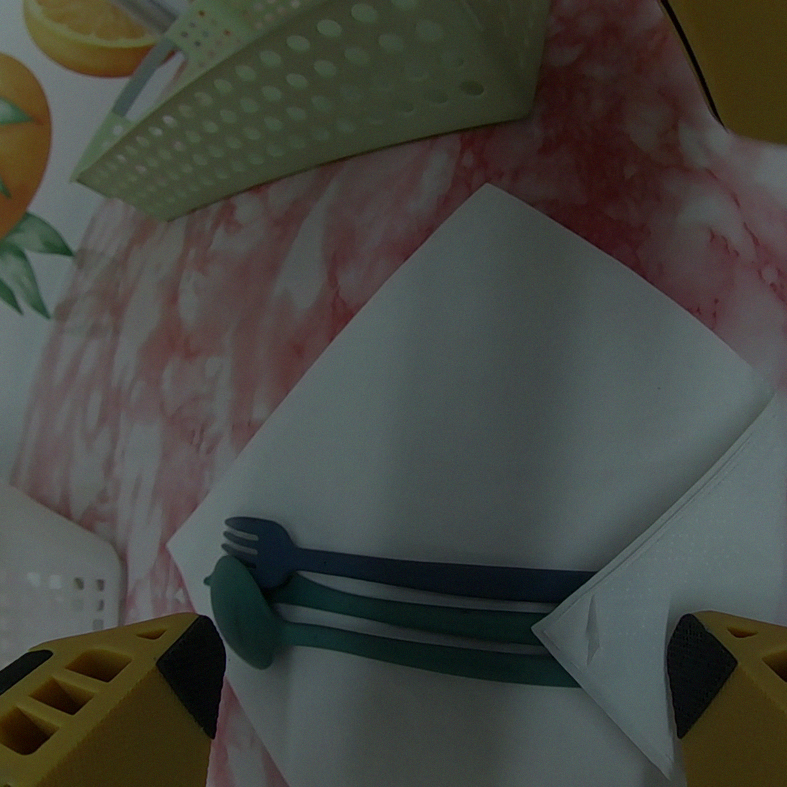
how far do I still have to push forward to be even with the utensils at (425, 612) Approximately 0.031 m.
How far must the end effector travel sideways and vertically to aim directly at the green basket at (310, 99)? Left: 0.041 m, then up: 0.107 m.
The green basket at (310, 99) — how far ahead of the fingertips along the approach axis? Approximately 0.153 m.
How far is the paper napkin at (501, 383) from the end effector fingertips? Approximately 0.078 m.
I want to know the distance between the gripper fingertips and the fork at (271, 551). Approximately 0.078 m.
